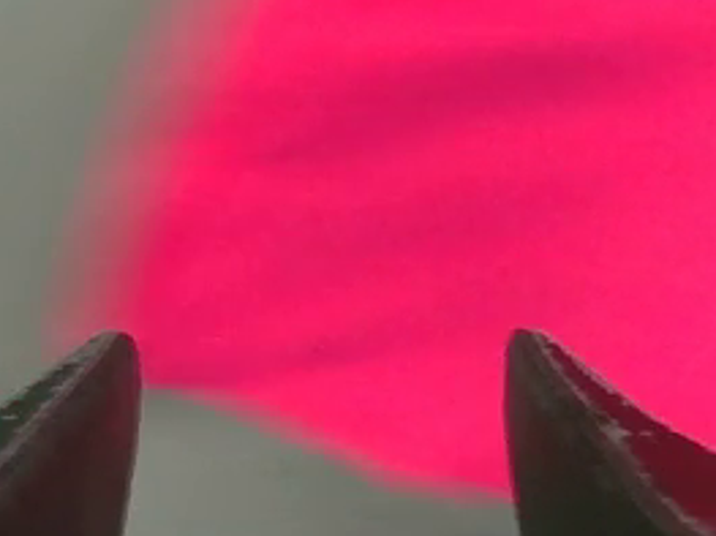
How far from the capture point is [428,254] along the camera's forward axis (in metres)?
0.216

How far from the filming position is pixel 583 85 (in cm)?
20.9

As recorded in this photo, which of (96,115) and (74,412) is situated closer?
(74,412)

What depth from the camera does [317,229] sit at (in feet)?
0.698

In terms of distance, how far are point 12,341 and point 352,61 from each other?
3.48 inches

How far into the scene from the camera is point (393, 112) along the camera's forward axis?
20.7 cm

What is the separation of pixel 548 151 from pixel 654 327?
0.046m

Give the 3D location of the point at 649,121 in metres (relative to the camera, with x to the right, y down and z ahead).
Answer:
(0.058, -0.029, 0.213)

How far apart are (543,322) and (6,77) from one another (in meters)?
0.117

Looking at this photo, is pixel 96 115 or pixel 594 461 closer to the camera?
pixel 594 461

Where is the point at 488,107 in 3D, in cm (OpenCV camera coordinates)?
(2.6, -3.2, 20.8)

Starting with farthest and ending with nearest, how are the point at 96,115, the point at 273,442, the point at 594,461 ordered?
the point at 273,442 → the point at 96,115 → the point at 594,461

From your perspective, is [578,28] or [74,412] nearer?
[74,412]

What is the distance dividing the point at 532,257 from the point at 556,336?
1.9 cm

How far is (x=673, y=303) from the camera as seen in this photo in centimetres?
22.6

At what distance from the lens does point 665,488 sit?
0.312 feet

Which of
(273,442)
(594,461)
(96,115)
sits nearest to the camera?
(594,461)

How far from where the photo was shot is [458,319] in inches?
8.67

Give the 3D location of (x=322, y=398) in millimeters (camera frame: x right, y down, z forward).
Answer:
(-7, 27, 223)

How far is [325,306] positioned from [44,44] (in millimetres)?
74

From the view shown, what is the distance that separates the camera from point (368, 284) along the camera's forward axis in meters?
0.217

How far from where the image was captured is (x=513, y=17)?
0.668 ft

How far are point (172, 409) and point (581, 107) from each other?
10.3 centimetres
